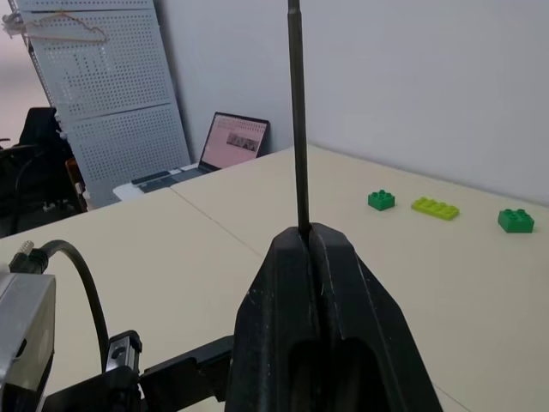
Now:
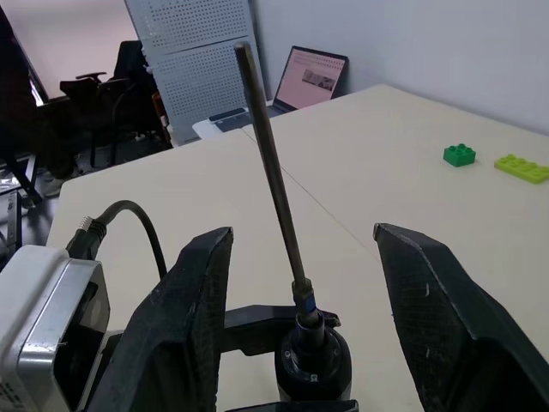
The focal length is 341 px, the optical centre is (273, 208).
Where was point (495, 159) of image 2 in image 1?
[411, 201]
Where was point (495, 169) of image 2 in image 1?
[412, 210]
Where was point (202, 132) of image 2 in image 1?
[123, 195]
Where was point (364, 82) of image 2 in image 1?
[287, 143]
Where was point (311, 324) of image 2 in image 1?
moved
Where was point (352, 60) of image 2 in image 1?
[274, 124]
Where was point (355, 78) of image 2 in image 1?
[277, 139]
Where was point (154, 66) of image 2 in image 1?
[70, 131]
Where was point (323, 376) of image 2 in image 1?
moved
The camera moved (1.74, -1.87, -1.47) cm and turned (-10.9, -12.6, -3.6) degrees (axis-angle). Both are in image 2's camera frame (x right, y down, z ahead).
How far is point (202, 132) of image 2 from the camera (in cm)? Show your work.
Same point in image 1: (123, 195)
Lens distortion: small
Without the rotation = (123, 195) rotated by (10.9, 12.6, 3.6) degrees = (206, 125)
Shift in y = 125 - 132 = -7 px, too small to triangulate
Depth by eye ≈ 122.4 cm
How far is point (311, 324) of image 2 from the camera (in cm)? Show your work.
Same point in image 1: it moved, so can't triangulate
Depth by eye ≈ 11.6 cm
